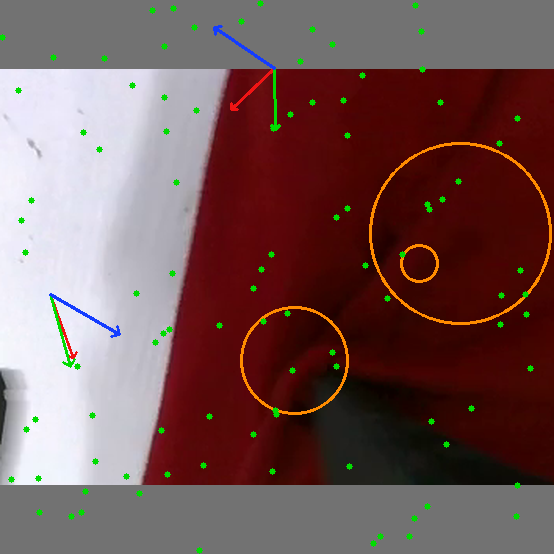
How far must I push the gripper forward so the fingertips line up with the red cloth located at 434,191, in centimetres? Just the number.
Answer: 2.2
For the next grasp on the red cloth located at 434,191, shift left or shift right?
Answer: right
